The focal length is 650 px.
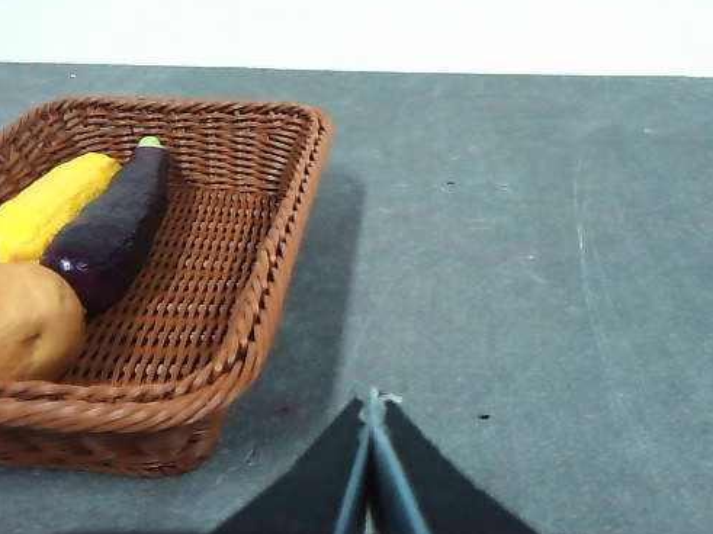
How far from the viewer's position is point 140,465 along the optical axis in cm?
25.2

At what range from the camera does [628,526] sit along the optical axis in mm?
244

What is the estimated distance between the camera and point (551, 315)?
1.163ft

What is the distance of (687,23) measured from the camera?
0.681 metres

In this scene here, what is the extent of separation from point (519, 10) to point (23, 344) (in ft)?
1.970

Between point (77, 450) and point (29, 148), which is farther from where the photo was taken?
point (29, 148)

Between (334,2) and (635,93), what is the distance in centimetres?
32.4

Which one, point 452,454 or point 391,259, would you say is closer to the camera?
point 452,454

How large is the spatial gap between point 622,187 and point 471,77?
282 mm

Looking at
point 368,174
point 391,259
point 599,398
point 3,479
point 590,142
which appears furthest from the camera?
point 590,142

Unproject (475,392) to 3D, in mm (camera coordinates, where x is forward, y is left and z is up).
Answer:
(304, -56, -59)

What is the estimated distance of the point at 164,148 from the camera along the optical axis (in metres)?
0.425

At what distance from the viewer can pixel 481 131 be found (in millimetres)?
583

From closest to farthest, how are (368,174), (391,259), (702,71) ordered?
(391,259) < (368,174) < (702,71)

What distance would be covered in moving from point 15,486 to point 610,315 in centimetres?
29.5

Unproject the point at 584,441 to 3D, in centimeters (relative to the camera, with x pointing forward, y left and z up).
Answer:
(27.8, -9.8, -7.6)

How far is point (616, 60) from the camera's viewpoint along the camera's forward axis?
0.707 meters

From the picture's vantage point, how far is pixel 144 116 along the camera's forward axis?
0.443 metres

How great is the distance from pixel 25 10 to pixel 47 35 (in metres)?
0.030

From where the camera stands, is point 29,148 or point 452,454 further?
point 29,148

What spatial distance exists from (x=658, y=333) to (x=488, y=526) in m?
0.299

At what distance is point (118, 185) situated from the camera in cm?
37.6

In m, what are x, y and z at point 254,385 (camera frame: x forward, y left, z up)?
(0.308, 0.048, -0.056)
